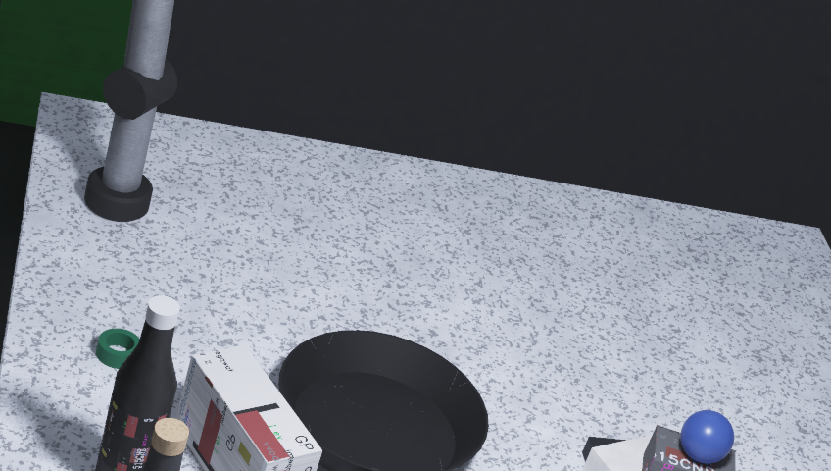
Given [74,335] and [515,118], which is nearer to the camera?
[74,335]

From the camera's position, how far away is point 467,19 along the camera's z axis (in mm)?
4557

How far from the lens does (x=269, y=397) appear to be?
1728mm

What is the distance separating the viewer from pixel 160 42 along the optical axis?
1.96 m

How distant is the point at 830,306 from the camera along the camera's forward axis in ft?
7.76

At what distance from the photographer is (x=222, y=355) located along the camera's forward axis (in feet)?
5.79

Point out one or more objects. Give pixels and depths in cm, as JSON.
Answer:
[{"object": "ball", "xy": [707, 437], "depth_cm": 177.1}]

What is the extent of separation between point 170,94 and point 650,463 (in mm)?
718

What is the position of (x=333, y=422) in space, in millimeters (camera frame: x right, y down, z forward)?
(-91, 207, 1872)

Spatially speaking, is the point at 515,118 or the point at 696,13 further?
the point at 696,13

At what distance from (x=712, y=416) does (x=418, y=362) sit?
0.36m

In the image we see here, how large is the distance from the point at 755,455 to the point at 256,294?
0.63 m

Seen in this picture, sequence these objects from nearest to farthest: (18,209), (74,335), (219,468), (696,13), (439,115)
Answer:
(219,468)
(74,335)
(18,209)
(439,115)
(696,13)

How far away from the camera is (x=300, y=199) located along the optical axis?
87.64 inches

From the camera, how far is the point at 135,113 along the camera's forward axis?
198.8 cm

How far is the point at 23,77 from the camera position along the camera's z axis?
3497mm

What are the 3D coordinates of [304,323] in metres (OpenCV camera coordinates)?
(-0.133, 0.105, 2.011)

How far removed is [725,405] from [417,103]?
210.3 cm
